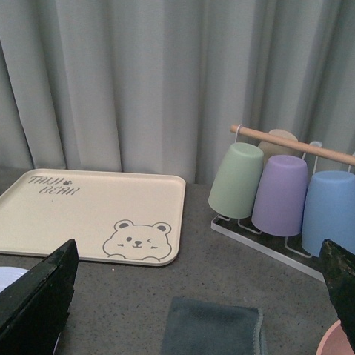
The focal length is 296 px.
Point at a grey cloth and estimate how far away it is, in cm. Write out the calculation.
Pixel: (213, 328)
Endpoints: (166, 326), (263, 326)
Size in the image = 263 − 166 = 97 px
Actual size ≈ 11.9 cm
Distance from the camera = focal length × actual size / size in the image = 296 × 11.9 / 97 = 36.3 cm
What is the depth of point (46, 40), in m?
0.60
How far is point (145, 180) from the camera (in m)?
0.70
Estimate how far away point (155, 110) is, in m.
0.61
